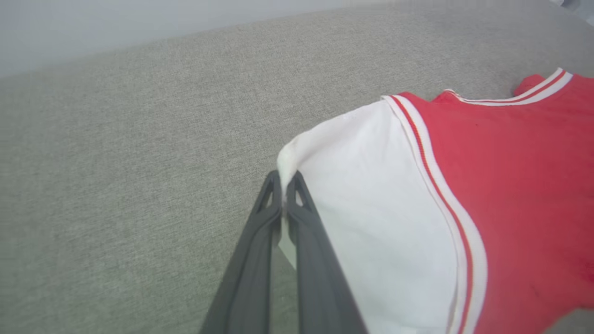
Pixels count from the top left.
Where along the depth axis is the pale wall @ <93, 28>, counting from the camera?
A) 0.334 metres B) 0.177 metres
A

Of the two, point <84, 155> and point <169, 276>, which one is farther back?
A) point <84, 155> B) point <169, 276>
A

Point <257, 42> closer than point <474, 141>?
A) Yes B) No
B

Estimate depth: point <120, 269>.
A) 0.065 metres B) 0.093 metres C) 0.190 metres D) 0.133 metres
D

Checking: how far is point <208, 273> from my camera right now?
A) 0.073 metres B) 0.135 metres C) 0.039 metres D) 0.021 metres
B

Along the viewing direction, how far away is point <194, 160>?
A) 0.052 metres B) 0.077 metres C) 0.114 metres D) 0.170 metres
D

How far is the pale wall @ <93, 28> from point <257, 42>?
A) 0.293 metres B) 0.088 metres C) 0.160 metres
A

